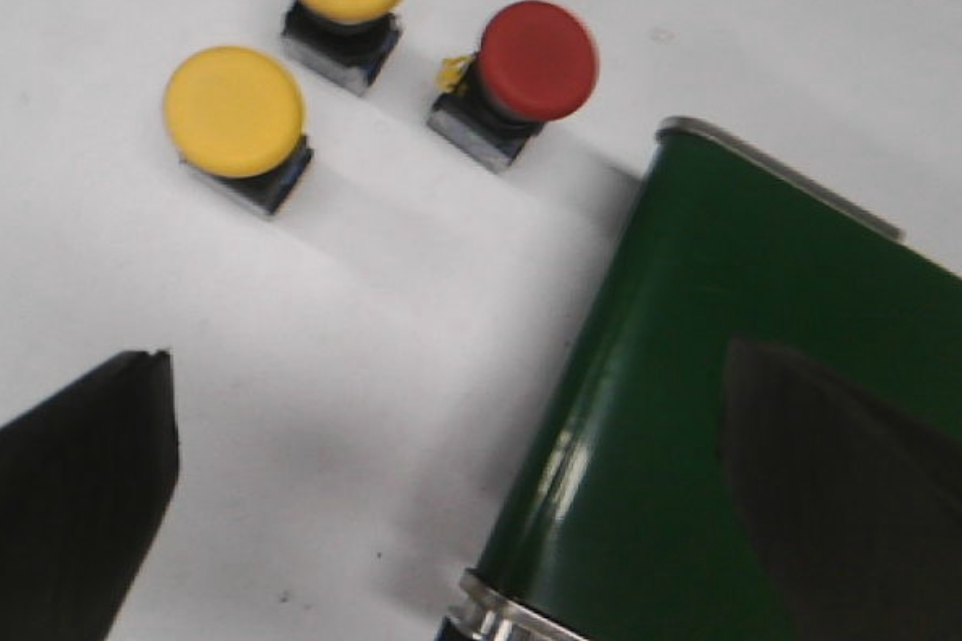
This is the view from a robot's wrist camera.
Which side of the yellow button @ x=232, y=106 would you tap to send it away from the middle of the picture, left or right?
right

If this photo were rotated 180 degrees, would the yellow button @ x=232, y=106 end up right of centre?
yes

